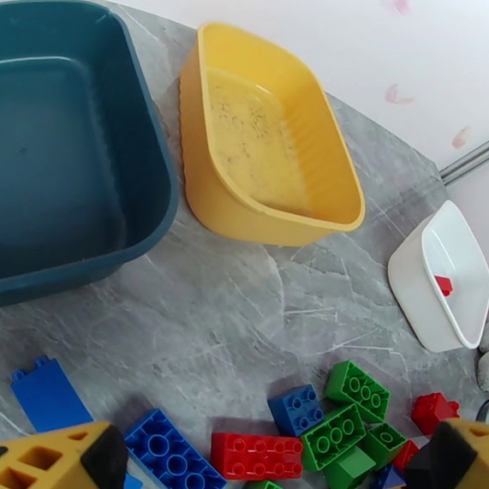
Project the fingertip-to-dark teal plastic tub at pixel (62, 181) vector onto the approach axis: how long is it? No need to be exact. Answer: Approximately 160 millimeters.
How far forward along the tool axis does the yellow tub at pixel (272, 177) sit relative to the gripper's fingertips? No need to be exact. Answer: 297 millimeters along the approach axis.
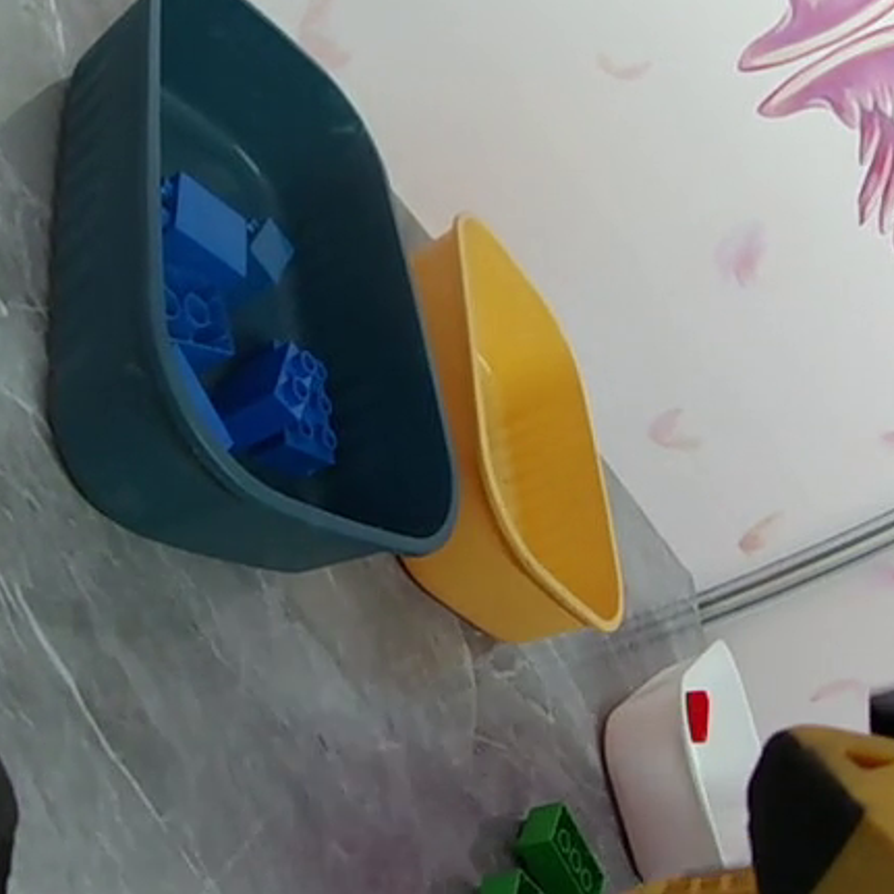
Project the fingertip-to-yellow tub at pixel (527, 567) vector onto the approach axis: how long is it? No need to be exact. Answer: Approximately 236 millimeters.
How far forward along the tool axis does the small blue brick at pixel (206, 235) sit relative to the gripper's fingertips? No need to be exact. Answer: 249 millimeters along the approach axis.
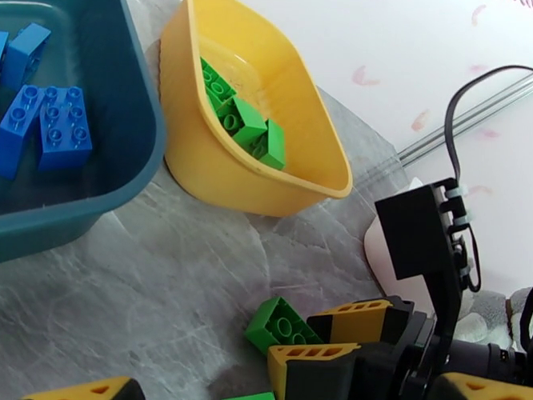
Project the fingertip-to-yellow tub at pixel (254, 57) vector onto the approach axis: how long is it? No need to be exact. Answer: Approximately 360 millimeters.
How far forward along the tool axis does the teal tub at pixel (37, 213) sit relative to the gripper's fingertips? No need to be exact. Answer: 20 millimeters along the approach axis.
